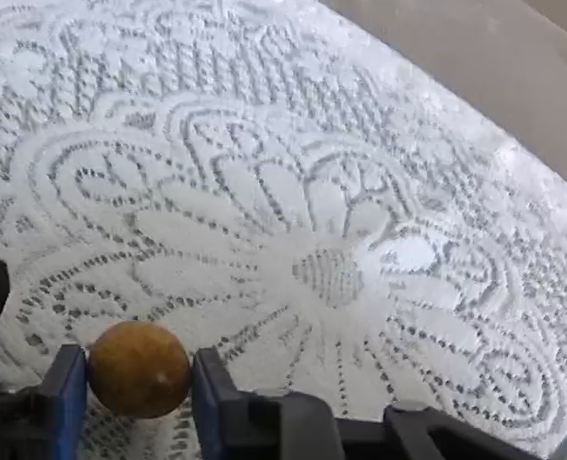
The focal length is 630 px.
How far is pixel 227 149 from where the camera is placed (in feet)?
0.95

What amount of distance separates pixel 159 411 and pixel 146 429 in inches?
1.37

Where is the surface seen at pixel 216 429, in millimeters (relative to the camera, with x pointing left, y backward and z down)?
(10, -102, 33)

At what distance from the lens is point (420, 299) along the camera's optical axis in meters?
0.27

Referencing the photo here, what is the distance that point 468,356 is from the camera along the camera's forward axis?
0.832 ft

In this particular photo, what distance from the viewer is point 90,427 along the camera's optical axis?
16.3cm

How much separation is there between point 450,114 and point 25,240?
33.2 centimetres

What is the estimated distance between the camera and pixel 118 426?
0.17m

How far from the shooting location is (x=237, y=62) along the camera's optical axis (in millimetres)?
367

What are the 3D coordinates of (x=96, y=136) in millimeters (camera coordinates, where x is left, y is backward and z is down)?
(79, -260, -40)

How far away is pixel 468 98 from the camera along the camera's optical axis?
0.50 m

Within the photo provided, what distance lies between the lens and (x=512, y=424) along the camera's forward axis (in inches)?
9.19

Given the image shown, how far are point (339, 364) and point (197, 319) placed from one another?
0.177 ft

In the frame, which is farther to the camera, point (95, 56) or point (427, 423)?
point (95, 56)

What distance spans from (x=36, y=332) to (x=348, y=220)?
154 millimetres

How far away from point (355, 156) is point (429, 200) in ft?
0.15

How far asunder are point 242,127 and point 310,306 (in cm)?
11.6

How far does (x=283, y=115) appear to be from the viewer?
1.118 ft

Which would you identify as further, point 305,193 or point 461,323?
point 305,193

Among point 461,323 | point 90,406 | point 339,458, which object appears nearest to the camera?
point 339,458

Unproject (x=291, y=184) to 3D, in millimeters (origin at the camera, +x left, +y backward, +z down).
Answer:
(-4, -292, -21)

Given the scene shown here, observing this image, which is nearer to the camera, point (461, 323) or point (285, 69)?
point (461, 323)

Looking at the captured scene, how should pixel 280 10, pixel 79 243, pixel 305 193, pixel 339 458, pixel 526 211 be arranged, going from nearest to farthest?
pixel 339 458 → pixel 79 243 → pixel 305 193 → pixel 526 211 → pixel 280 10
